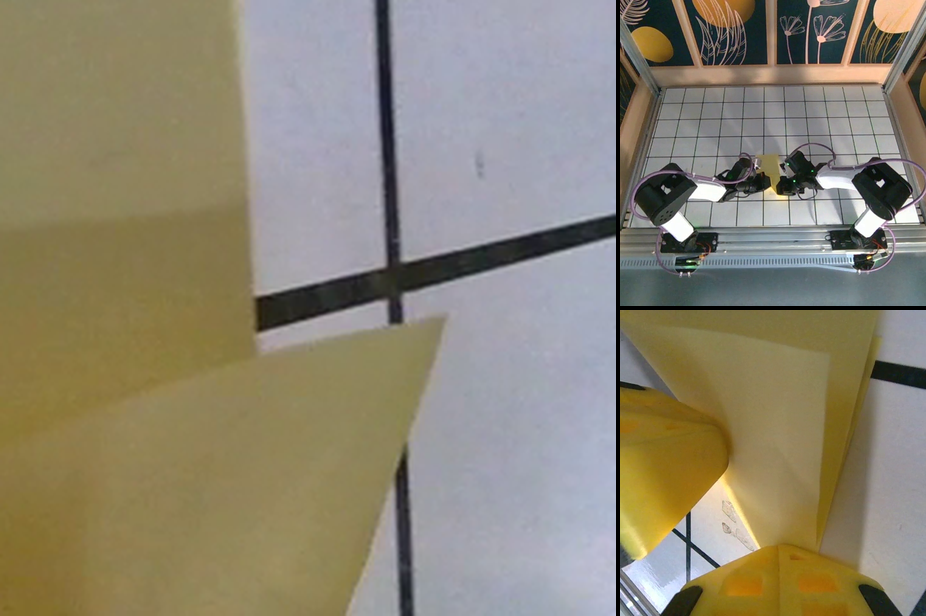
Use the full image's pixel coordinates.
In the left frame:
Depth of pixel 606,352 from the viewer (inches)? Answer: 8.2 inches
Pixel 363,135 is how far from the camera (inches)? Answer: 5.5 inches
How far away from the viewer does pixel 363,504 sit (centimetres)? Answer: 12.2 centimetres
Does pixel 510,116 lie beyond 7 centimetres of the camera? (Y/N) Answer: Y
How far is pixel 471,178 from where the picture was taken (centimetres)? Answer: 16.4 centimetres
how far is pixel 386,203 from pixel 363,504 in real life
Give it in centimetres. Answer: 4.2 centimetres
